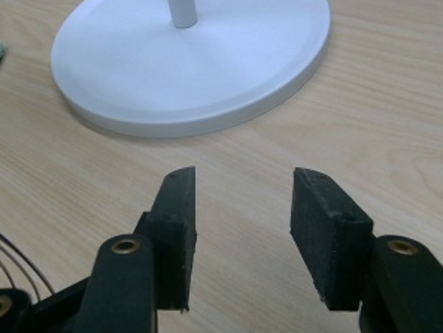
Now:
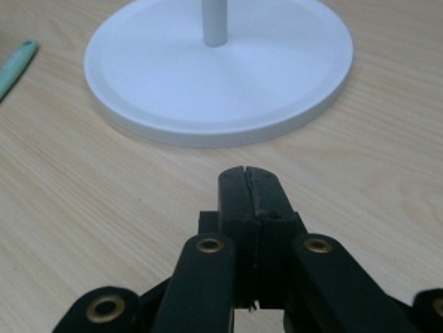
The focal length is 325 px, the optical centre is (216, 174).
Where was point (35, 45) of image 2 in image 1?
[0, 48]
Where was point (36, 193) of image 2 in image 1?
[13, 203]
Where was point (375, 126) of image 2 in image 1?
[358, 94]
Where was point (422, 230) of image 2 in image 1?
[413, 200]
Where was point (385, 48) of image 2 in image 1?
[365, 9]
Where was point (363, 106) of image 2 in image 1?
[344, 74]
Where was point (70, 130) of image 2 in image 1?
[43, 134]
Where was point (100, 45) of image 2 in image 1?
[66, 41]
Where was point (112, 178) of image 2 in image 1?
[89, 179]
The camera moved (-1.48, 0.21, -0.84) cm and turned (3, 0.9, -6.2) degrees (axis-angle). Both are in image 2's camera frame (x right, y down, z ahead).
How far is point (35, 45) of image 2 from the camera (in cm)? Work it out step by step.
In image 1: (0, 48)
Lens distortion: small
With the camera's turn undone = (0, 48) rotated by (-3, -0.9, 6.2) degrees = (11, 44)
Shift in x = 11 − 35 = -24 px
Pixels from centre = 11 − 216 = -205 px
Depth = (focal length × move right − pixels from centre × move ahead) / shift = (325 × (-1.48) − (-205) × (-0.84)) / (-24) = (-481 − 172.2) / (-24) = -653.2 / (-24) = 27.2 cm
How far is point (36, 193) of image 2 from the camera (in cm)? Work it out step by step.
In image 1: (13, 203)
Lens distortion: small
With the camera's turn undone = (13, 203) rotated by (-3, -0.9, 6.2) degrees = (2, 198)
Shift in x = 2 − 36 = -34 px
Pixels from centre = 2 − 216 = -214 px
Depth = (focal length × move right − pixels from centre × move ahead) / shift = (325 × (-1.48) − (-214) × (-0.84)) / (-34) = (-481 − 179.76) / (-34) = -660.76 / (-34) = 19.4 cm
